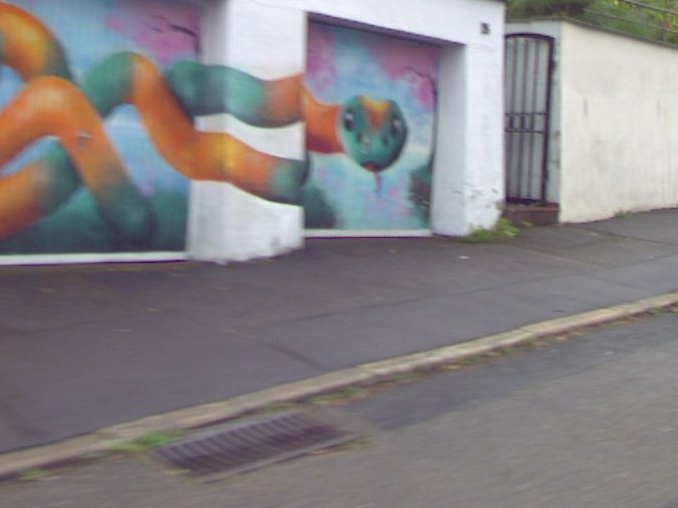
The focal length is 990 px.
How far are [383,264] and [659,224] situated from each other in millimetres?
4737

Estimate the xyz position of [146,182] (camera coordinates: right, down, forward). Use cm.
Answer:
(-157, -55, 801)

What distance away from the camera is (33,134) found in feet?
23.5

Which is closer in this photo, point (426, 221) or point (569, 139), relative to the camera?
point (426, 221)

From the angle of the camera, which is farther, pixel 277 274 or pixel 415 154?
pixel 415 154

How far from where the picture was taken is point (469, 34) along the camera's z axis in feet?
34.1

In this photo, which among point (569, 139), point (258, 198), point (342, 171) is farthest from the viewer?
point (569, 139)

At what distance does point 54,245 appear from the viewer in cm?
742

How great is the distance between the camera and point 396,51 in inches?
395

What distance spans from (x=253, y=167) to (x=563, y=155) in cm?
484

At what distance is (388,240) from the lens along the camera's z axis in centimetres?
963

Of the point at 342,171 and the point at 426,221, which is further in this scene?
the point at 426,221

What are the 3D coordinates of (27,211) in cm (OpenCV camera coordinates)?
(-231, -29, 721)

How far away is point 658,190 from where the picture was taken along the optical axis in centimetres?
1347

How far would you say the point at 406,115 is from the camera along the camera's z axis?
10274mm

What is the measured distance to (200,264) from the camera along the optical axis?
26.1 ft

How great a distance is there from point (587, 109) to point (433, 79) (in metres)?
2.55

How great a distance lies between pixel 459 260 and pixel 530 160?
3641mm

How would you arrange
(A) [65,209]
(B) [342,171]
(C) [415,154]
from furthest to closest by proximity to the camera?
(C) [415,154] → (B) [342,171] → (A) [65,209]

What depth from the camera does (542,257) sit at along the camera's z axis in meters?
9.42

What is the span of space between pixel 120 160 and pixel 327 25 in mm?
2606

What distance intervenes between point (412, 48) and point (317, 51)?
4.64 feet

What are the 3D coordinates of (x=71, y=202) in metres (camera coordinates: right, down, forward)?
(-2.06, -0.37, 7.50)
